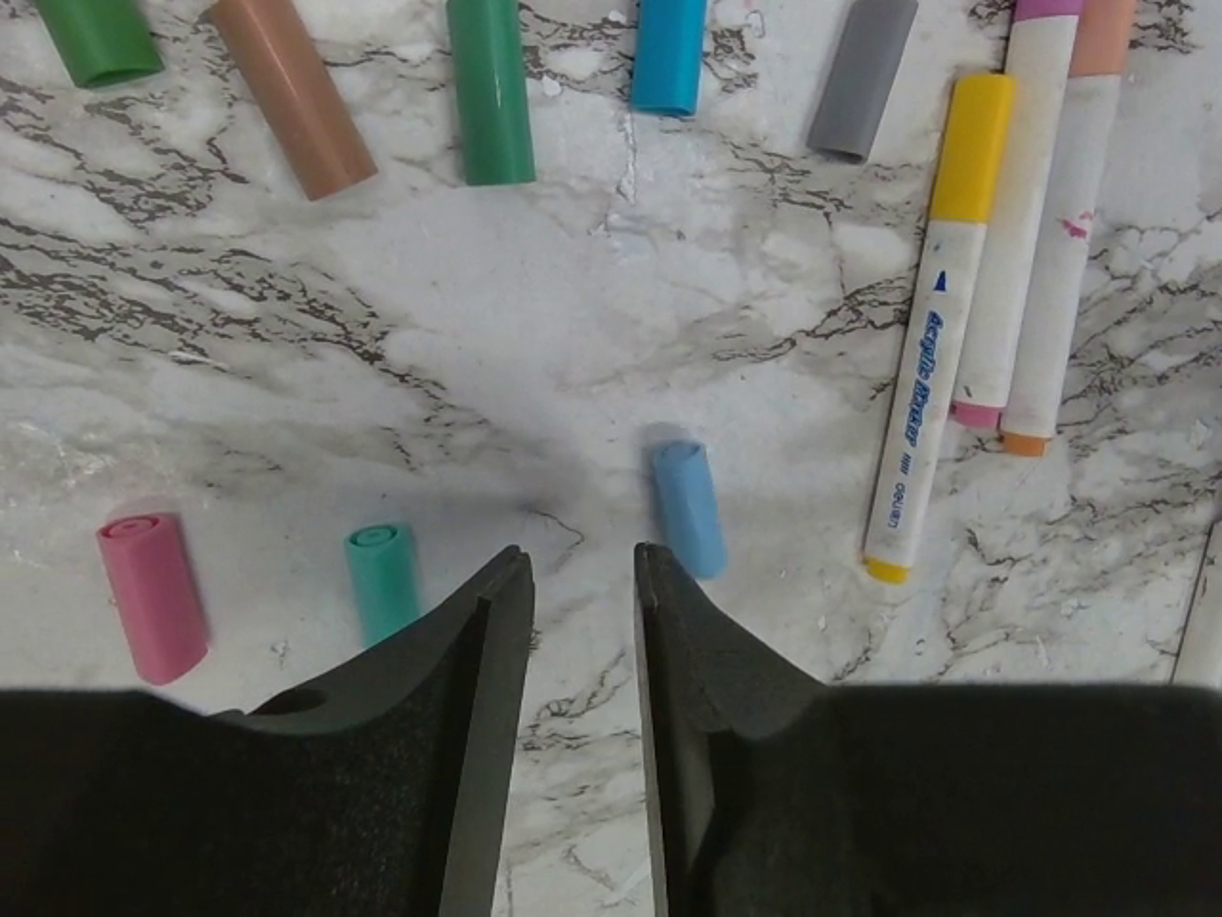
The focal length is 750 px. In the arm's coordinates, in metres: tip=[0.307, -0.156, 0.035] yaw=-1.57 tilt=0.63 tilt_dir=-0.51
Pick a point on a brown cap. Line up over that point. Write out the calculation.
Brown cap: at (264, 33)
Where the gripper would land: (552, 520)
Gap right in the image ≈ -0.046 m
Gap up in the image ≈ 0.092 m
Image right, in the arm's axes = (cos(yaw), sin(yaw)) = (cos(-1.57), sin(-1.57)) = (0.001, -1.000)
Image up, in the arm's axes = (-sin(yaw), cos(yaw)) = (1.000, 0.001)
Move = gap right · image right + gap up · image up = -0.046 · (0.001, -1.000) + 0.092 · (1.000, 0.001) = (0.092, 0.046) m
Goal = tip + move = (0.307, -0.156) + (0.092, 0.046) = (0.399, -0.110) m
Distance to move = √(0.092² + 0.046²) = 0.103 m
Lined up to begin with (within 0.02 m)? 0.103 ≥ 0.02, so no
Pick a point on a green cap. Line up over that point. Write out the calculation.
Green cap: at (379, 553)
Where the gripper would land: (552, 520)
Gap right in the image ≈ -0.038 m
Gap up in the image ≈ 0.002 m
Image right, in the arm's axes = (cos(yaw), sin(yaw)) = (cos(-1.57), sin(-1.57)) = (0.001, -1.000)
Image up, in the arm's axes = (-sin(yaw), cos(yaw)) = (1.000, 0.001)
Move = gap right · image right + gap up · image up = -0.038 · (0.001, -1.000) + 0.002 · (1.000, 0.001) = (0.002, 0.038) m
Goal = tip + move = (0.307, -0.156) + (0.002, 0.038) = (0.309, -0.118) m
Distance to move = √(0.002² + 0.038²) = 0.038 m
Lined up to begin with (within 0.02 m)? 0.038 ≥ 0.02, so no
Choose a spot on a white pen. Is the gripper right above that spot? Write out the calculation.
White pen: at (982, 104)
Where the gripper would land: (552, 520)
Gap right in the image ≈ 0.096 m
Gap up in the image ≈ 0.088 m
Image right, in the arm's axes = (cos(yaw), sin(yaw)) = (cos(-1.57), sin(-1.57)) = (0.001, -1.000)
Image up, in the arm's axes = (-sin(yaw), cos(yaw)) = (1.000, 0.001)
Move = gap right · image right + gap up · image up = 0.096 · (0.001, -1.000) + 0.088 · (1.000, 0.001) = (0.088, -0.096) m
Goal = tip + move = (0.307, -0.156) + (0.088, -0.096) = (0.395, -0.252) m
Distance to move = √(0.088² + (-0.096)²) = 0.130 m
Lined up (within 0.02 m)? 0.130 ≥ 0.02, so no
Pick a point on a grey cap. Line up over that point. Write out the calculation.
Grey cap: at (871, 42)
Where the gripper would land: (552, 520)
Gap right in the image ≈ 0.066 m
Gap up in the image ≈ 0.098 m
Image right, in the arm's axes = (cos(yaw), sin(yaw)) = (cos(-1.57), sin(-1.57)) = (0.001, -1.000)
Image up, in the arm's axes = (-sin(yaw), cos(yaw)) = (1.000, 0.001)
Move = gap right · image right + gap up · image up = 0.066 · (0.001, -1.000) + 0.098 · (1.000, 0.001) = (0.098, -0.066) m
Goal = tip + move = (0.307, -0.156) + (0.098, -0.066) = (0.405, -0.222) m
Distance to move = √(0.098² + (-0.066)²) = 0.118 m
Lined up to begin with (within 0.02 m)? 0.118 ≥ 0.02, so no
